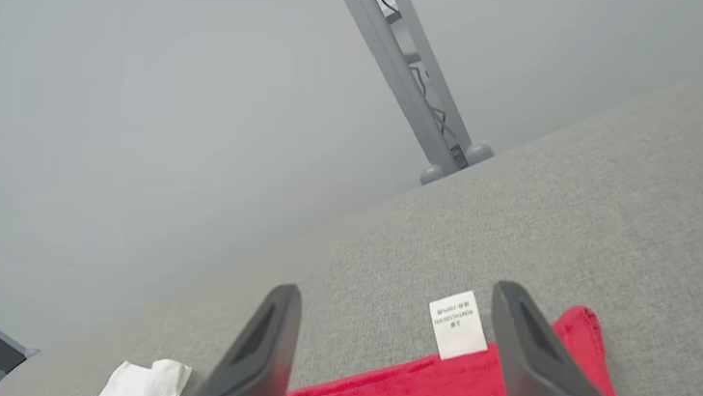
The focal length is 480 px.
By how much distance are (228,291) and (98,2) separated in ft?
1.404

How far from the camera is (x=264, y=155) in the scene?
736 mm

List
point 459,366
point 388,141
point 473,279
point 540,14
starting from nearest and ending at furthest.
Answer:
point 459,366 < point 473,279 < point 540,14 < point 388,141

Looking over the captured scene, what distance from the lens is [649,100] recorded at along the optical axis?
1.212 ft

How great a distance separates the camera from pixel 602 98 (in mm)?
634

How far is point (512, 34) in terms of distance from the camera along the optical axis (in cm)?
61.4

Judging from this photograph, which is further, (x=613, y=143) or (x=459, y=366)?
(x=613, y=143)

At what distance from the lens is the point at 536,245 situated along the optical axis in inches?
11.06

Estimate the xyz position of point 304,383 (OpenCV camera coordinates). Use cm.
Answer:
(-2.9, 11.5, 28.7)

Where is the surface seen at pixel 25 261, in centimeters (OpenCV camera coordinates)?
(-56.8, 11.2, 86.6)

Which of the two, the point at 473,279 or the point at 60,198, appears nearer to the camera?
the point at 473,279

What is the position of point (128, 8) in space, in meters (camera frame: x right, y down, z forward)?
(-0.276, -0.234, 0.647)

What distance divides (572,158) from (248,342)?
0.323m

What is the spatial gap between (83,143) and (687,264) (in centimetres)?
77.2

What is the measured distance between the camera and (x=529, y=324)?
0.088 meters

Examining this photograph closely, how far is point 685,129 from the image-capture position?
0.306m

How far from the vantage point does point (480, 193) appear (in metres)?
0.370

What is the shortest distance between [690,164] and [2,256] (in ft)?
3.294

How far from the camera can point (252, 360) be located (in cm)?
8.2

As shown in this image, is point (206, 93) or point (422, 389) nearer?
point (422, 389)

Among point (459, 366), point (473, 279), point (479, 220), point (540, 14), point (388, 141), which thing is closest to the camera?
point (459, 366)

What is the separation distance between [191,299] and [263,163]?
30.0 cm

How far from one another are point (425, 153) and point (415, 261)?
1.332 feet
